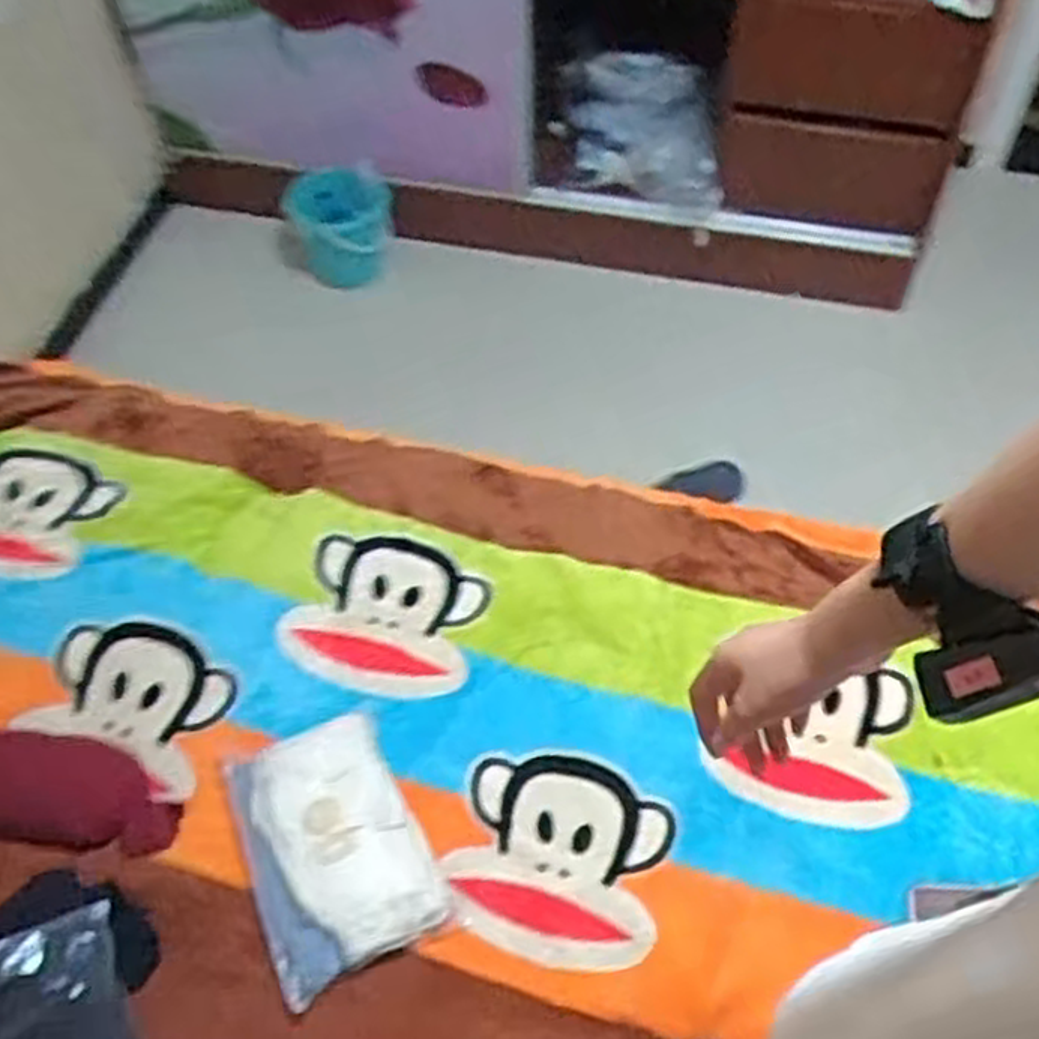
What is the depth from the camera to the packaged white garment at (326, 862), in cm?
130.0
